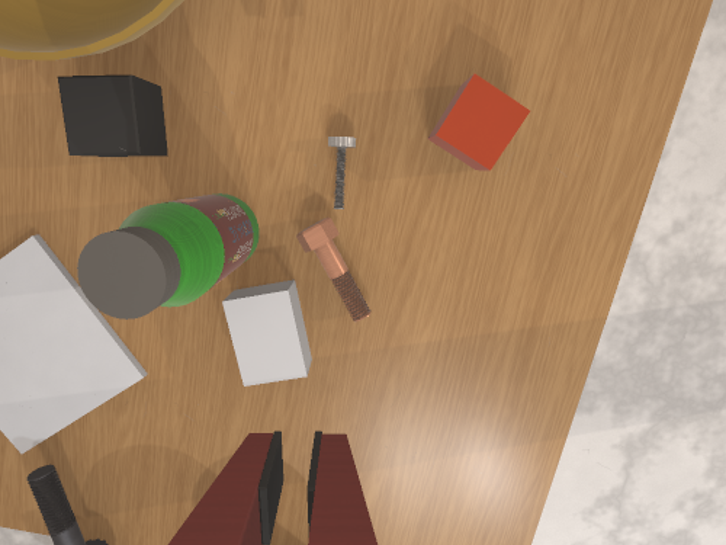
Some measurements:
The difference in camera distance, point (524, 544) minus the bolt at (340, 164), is 5.9 cm.
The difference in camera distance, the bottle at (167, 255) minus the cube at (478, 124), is -6.8 cm.
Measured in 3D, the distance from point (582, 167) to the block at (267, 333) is 19.0 cm.
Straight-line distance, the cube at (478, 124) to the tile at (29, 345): 28.3 cm.
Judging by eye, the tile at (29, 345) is 27.8 cm from the camera.
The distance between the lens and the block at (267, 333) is 25.6 cm.
